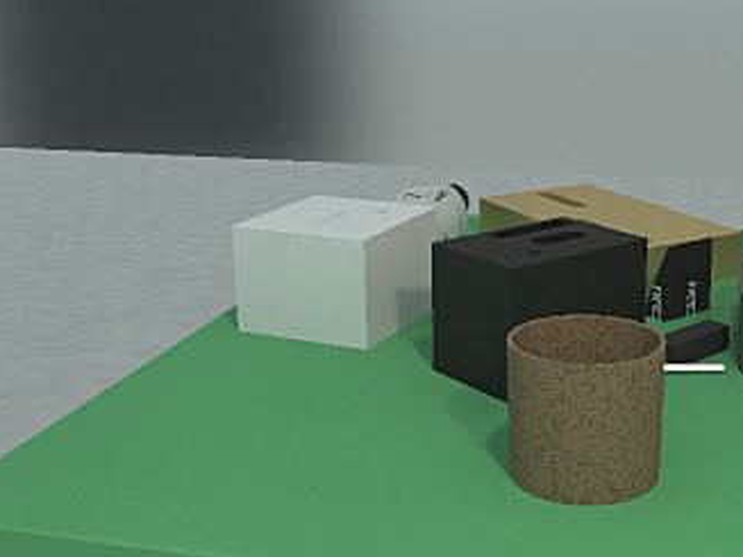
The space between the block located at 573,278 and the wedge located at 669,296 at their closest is 6.8 cm.
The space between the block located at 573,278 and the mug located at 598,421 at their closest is 4.9 cm.
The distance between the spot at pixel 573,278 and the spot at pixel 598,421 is 14.9 cm.
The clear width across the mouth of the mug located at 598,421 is 6.8 cm.
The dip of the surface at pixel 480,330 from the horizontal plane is 90 deg.
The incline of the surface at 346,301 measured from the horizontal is 90 deg.
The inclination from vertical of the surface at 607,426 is 1 deg.
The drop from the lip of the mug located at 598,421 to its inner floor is 6.4 cm.
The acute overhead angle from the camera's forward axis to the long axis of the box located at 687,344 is 53 deg.
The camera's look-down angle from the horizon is 16 deg.
